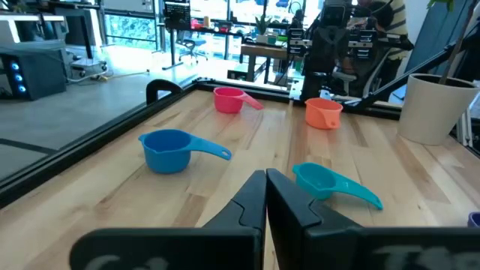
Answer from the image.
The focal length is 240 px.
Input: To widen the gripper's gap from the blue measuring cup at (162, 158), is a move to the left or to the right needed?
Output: right
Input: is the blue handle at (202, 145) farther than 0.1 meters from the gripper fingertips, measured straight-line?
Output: yes
